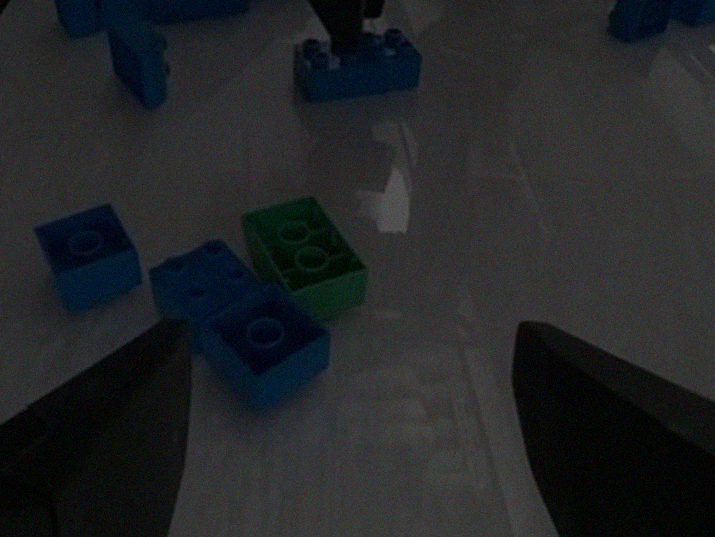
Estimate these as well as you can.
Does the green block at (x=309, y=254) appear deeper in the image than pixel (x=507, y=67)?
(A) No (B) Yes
(A)
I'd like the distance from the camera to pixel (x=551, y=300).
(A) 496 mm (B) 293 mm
(B)
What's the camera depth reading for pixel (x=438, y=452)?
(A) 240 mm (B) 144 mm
(A)
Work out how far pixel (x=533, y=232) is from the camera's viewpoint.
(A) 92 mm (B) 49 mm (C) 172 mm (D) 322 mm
(D)
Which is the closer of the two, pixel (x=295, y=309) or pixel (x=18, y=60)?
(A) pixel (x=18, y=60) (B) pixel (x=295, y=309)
(B)
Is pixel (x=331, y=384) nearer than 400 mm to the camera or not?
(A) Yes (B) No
(A)
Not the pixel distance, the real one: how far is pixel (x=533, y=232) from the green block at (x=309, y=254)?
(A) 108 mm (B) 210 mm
(A)
